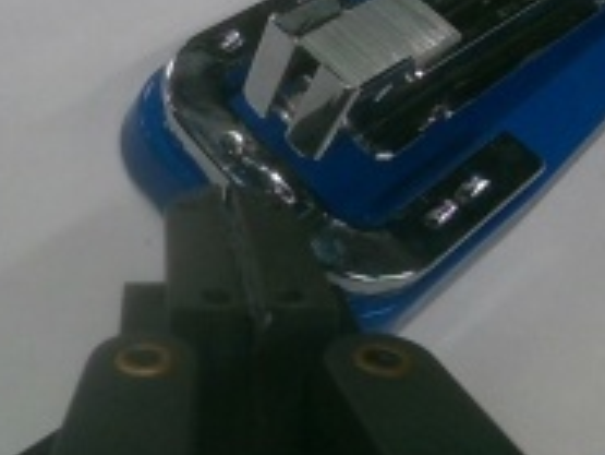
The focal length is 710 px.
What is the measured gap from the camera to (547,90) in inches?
5.56

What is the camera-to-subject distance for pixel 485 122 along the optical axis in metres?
0.13

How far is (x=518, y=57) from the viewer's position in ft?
0.41

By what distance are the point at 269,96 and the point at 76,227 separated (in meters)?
0.04

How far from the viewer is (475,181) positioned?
0.12 metres

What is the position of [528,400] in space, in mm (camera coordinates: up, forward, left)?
(-27, 121, -34)

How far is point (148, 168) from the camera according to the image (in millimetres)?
113

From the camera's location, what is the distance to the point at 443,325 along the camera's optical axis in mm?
123

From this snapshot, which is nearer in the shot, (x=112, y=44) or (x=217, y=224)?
(x=217, y=224)

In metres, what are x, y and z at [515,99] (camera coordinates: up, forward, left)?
(0.023, 0.134, -0.036)

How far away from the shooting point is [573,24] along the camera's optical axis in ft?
0.44

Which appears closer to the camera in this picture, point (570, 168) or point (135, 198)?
point (135, 198)

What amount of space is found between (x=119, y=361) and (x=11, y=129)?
0.06m

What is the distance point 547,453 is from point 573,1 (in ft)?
0.25

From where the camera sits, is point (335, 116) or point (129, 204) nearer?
point (335, 116)

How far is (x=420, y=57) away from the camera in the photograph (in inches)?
3.93

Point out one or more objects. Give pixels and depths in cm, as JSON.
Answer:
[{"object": "stapler", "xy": [426, 90], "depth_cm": 10.9}]
